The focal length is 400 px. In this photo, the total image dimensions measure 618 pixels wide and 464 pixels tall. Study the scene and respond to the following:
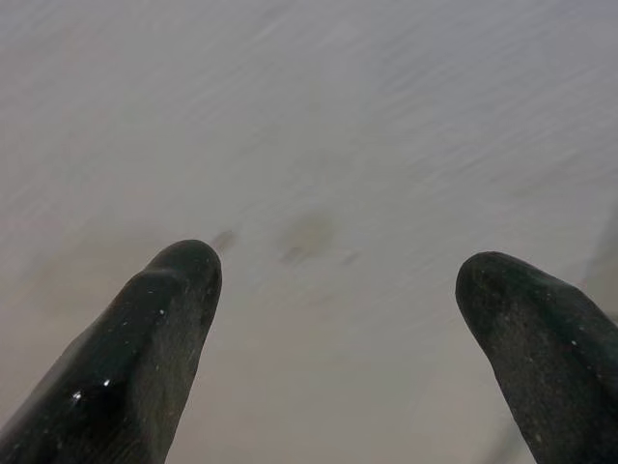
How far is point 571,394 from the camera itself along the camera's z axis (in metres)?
0.063

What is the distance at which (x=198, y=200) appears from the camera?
17.6 cm

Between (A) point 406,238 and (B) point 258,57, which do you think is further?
(A) point 406,238

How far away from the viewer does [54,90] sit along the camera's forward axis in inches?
6.10

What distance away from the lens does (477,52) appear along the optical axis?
153 millimetres

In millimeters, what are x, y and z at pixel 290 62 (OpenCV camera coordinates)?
(-9, -66, 153)

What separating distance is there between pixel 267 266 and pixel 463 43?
0.418ft

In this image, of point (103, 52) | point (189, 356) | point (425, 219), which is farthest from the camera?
point (425, 219)

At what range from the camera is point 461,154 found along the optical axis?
0.171 meters

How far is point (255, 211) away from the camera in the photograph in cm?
18.0

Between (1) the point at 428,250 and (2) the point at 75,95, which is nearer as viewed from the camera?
(2) the point at 75,95

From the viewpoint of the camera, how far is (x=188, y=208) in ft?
0.583

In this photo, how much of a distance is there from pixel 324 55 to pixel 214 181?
0.228 ft

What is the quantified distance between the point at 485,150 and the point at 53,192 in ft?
0.625

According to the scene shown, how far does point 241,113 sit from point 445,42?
8.5 cm

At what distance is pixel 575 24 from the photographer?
15.0 cm

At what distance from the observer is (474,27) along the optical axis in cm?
14.9

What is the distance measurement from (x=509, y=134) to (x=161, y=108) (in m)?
0.146

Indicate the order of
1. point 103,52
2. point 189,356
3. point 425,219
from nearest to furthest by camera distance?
point 189,356 < point 103,52 < point 425,219

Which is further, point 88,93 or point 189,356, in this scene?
point 88,93

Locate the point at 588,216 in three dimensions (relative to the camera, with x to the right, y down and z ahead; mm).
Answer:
(131, -7, 185)

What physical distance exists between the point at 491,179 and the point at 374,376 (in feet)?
0.407

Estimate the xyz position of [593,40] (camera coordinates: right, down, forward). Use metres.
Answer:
(0.109, -0.074, 0.152)
